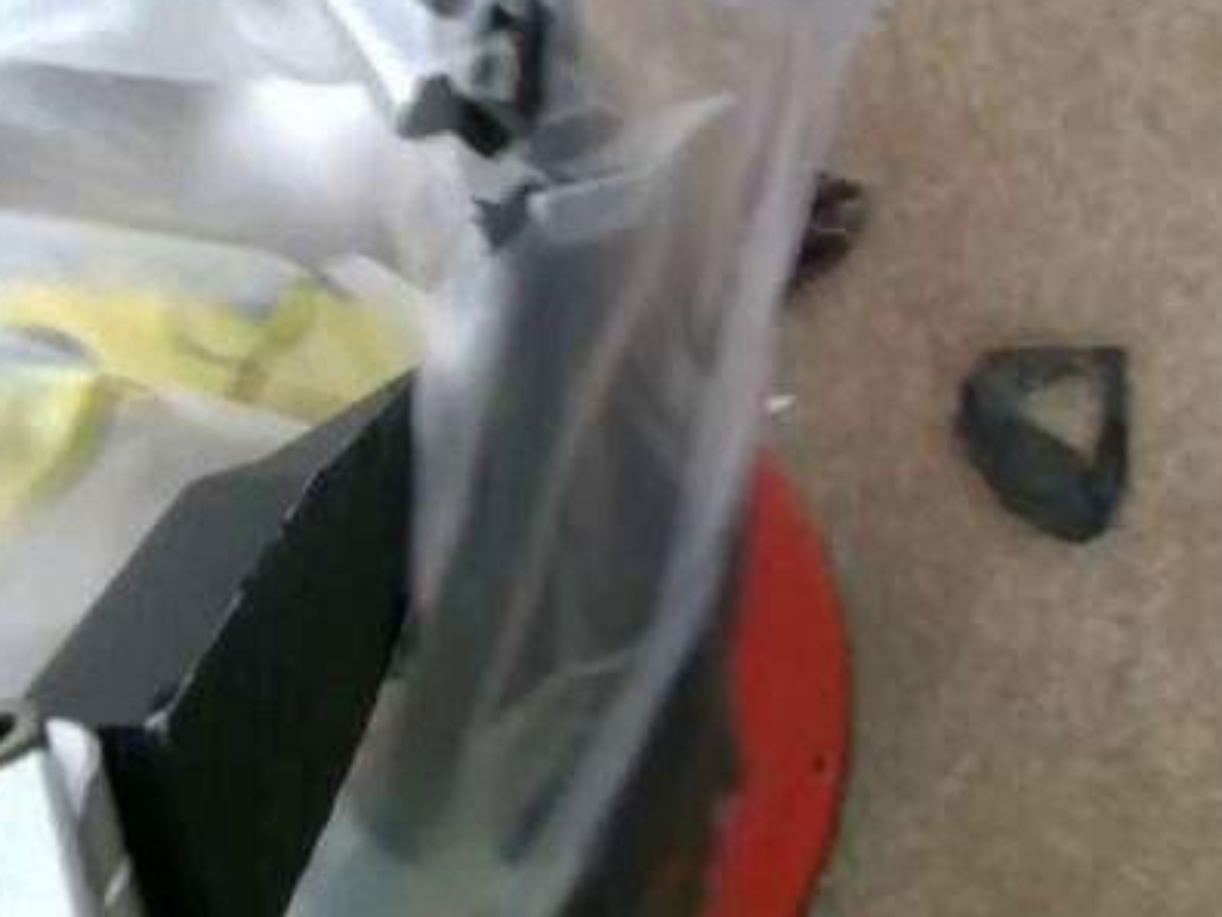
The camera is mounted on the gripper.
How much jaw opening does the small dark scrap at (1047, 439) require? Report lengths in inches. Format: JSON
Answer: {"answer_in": 2.3}
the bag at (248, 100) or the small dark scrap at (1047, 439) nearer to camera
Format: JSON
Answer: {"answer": "bag"}
